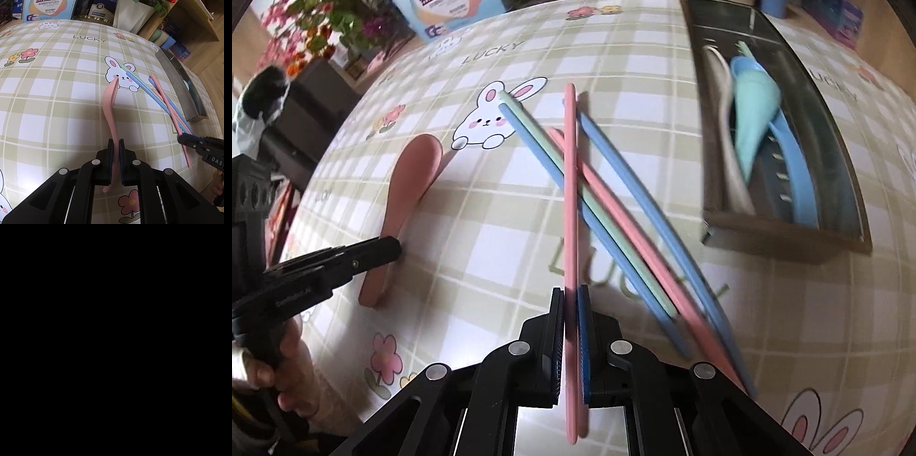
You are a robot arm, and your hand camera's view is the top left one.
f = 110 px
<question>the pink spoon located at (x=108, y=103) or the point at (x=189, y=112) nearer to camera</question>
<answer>the pink spoon located at (x=108, y=103)</answer>
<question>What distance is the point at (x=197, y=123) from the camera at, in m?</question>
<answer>approximately 0.244 meters</answer>
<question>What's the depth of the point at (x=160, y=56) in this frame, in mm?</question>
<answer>approximately 310 millimeters</answer>
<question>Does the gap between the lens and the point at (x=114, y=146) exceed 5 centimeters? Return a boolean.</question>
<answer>true</answer>
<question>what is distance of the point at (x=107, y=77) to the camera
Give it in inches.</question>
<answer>approximately 7.2 inches</answer>
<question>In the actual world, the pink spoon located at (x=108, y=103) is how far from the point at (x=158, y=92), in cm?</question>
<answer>approximately 15.1 centimeters</answer>
